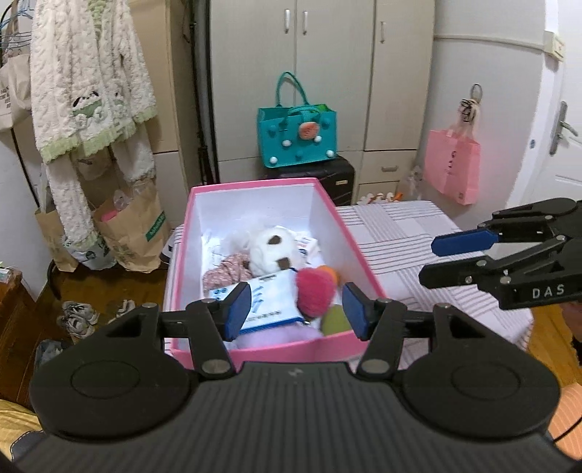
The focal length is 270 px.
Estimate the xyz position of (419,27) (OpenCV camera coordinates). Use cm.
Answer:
(60.1, -93.8, 93.6)

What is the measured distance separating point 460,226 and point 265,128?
946 mm

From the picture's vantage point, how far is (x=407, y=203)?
24.23 inches

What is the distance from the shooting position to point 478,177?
36.01 inches

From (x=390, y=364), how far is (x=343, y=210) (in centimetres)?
52.7

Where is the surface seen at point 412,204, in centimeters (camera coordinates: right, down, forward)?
(28.6, -4.8, 61.2)

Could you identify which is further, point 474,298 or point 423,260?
point 423,260

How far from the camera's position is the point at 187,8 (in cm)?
90.4

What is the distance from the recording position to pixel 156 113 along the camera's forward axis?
922 millimetres

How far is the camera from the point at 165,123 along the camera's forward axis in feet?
3.506

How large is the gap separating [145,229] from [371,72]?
1191mm

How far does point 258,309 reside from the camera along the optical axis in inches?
11.84

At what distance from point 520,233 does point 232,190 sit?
39.1 cm

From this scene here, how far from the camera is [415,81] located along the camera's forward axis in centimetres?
110.5

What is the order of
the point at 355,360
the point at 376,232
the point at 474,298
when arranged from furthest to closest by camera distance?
the point at 376,232 → the point at 474,298 → the point at 355,360

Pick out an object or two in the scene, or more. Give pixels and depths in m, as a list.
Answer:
- red pompom [315,291]: 0.326 m
- pink box [262,351]: 0.202 m
- white plush [273,251]: 0.357 m
- flowered cloth [226,271]: 0.376 m

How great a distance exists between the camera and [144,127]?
101.8 centimetres

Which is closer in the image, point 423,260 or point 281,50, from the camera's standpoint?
point 423,260
